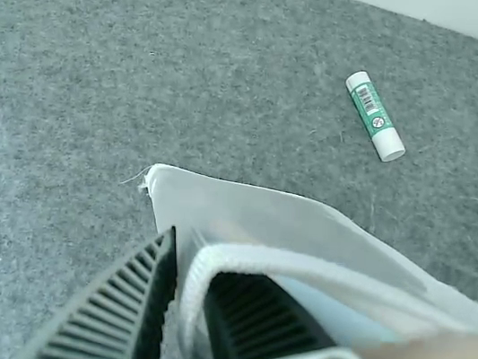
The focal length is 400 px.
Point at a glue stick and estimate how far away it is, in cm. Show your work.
Location: (382, 133)
Opposite edges: (354, 73), (395, 159)
Size in the image = √((395 - 354)² + (159 - 73)²) = 95 px
Physical size ≈ 9.9 cm
Depth = focal length × physical size / size in the image = 400 × 9.9 / 95 = 41.7 cm
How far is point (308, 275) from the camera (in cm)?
11.2
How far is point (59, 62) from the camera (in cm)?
36.9
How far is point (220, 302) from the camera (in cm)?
10.8
